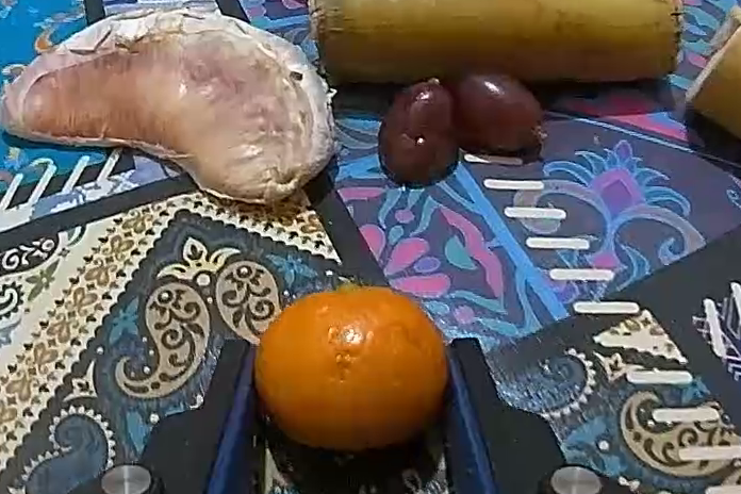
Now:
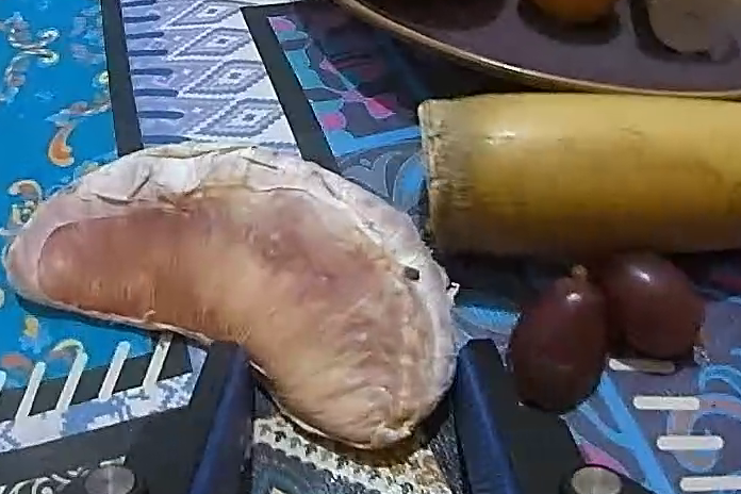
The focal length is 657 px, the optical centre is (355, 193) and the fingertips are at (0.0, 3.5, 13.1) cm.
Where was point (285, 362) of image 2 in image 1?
[201, 145]
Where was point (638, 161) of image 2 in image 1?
out of view
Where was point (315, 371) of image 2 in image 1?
[224, 148]
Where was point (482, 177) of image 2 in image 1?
[350, 7]
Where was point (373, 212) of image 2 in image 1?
[272, 41]
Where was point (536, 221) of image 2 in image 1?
[397, 42]
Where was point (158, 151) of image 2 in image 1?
[118, 19]
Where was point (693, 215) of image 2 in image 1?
[525, 38]
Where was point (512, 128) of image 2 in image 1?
out of view
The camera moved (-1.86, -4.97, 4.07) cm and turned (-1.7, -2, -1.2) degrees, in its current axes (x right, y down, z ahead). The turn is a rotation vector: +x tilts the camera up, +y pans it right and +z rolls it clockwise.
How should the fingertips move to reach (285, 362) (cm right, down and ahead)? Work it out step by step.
In image 1: (201, 145)
Lens distortion: small
Corrected for the turn = (201, 145) rotated by (1.7, 2, 1.2) degrees = (226, 123)
Disparity in y = 123 - 362 = -239 px
Pixels from centre = 123 - 193 = -70 px
Depth = (focal length × move down - pixels from centre × move ahead) / disparity = (657 × (-4.97) - (-70) × 4.07) / (-239) = (-3265.29 - (-284.9)) / (-239) = -2980.39 / (-239) = 12.5 cm
Right of the camera = (x - centre x) × depth / focal length = (285 - 355) × 12.5 / 657 = -1.3 cm
Down from the camera = (y - centre y) × depth / focal length = (362 - 193) × 12.5 / 657 = 3.2 cm
Offset = (right, down, depth) - fingertips = (-1.3, 3.2, 12.5) - (0.0, 3.5, 13.1) = (-1.3, -0.3, -0.6) cm
Would closing now pinch that exact spot? yes
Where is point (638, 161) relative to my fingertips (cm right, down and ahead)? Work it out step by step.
In image 1: out of view, so can't triangulate
Depth ≈ 12.2 cm
Right of the camera ≈ 5.6 cm
Down from the camera ≈ -0.6 cm
Offset = (right, down, depth) - fingertips = (5.6, -0.6, 12.2) - (0.0, 3.5, 13.1) = (5.6, -4.1, -0.9) cm
Would closing now pinch that exact spot? no
